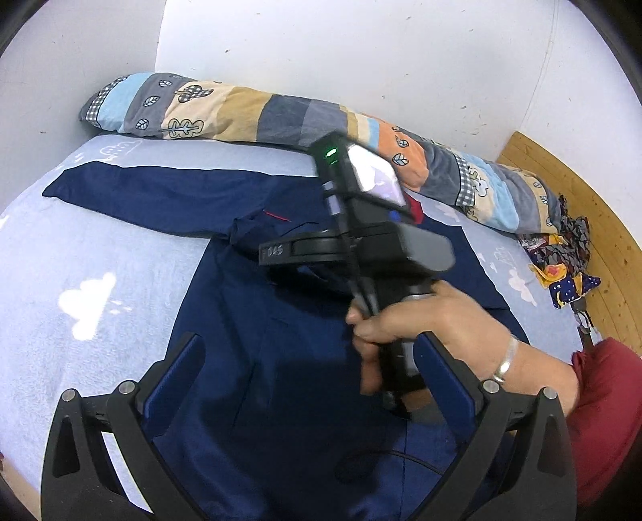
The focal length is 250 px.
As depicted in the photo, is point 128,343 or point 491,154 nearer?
point 128,343

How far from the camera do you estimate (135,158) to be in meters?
0.433

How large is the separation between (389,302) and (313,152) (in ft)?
0.415

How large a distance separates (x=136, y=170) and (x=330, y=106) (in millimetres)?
525

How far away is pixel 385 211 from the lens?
163mm

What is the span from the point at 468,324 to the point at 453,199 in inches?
24.95

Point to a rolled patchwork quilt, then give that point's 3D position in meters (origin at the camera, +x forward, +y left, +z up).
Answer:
(281, 116), at (0.527, 0.068, 0.358)

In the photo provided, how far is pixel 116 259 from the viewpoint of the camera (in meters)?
0.255

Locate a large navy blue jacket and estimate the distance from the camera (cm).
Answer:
(257, 329), 23.6 cm

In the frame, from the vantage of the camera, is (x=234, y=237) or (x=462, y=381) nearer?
(x=462, y=381)

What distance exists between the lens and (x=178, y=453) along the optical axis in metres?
0.129

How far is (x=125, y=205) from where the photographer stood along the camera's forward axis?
0.312 metres

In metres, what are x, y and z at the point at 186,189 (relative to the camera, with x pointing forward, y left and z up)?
(0.382, 0.216, 0.129)

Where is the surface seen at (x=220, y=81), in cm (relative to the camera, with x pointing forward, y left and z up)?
(80.6, 38.4, 78.9)

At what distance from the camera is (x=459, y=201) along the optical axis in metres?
0.618

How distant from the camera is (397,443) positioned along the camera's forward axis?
0.586 ft

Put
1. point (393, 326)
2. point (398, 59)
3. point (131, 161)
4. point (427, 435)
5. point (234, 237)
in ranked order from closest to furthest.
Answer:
point (393, 326), point (427, 435), point (234, 237), point (131, 161), point (398, 59)

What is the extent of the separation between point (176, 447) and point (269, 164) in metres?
0.542

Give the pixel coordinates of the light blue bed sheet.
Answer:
[80,261]

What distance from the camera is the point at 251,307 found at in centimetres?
25.2

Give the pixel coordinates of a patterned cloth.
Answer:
[562,257]
